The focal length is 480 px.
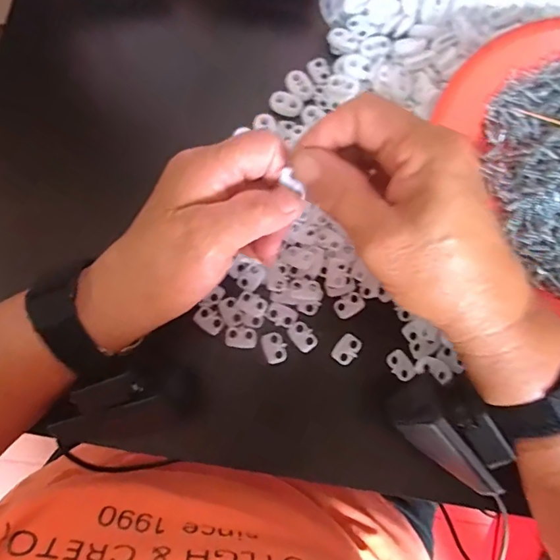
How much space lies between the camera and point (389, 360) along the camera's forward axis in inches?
11.92

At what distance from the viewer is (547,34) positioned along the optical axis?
0.303 meters

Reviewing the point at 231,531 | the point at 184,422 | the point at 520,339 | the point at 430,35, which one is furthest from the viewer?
the point at 430,35

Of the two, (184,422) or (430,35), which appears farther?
(430,35)

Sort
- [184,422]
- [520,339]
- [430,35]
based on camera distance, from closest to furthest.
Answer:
[520,339] < [184,422] < [430,35]

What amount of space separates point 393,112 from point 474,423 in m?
0.149

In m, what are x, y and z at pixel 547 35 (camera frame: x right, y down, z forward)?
(0.167, -0.153, 0.303)

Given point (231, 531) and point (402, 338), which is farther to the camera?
point (402, 338)

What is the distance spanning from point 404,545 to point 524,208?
0.883ft

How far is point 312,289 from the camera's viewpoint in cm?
31.0

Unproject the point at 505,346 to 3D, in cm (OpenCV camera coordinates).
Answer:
(10.0, 2.9, 21.4)

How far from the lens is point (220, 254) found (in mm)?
219

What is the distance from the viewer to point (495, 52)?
0.989ft

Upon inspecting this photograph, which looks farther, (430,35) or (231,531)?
(430,35)

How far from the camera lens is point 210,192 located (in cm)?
22.4

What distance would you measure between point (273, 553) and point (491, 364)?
0.142 meters

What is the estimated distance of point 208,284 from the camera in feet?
0.738

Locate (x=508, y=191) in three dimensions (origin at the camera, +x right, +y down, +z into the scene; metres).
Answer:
(0.148, -0.057, 0.314)

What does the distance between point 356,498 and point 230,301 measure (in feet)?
0.652

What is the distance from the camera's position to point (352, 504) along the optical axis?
37.4 centimetres

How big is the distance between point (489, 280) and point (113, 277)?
0.169m

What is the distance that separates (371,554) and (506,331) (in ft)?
0.708

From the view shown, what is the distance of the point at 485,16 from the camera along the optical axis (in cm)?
32.2
